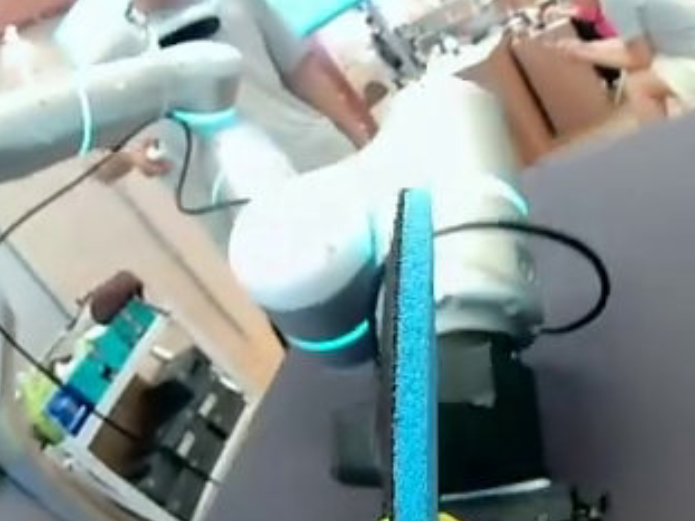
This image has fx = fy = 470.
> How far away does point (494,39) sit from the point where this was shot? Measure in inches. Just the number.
101.2
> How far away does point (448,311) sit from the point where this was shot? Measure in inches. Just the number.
9.2
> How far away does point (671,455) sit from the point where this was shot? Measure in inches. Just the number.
8.6
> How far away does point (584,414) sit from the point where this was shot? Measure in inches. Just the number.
11.4
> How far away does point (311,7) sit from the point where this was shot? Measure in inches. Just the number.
47.4
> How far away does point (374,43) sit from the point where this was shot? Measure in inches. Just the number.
179.6
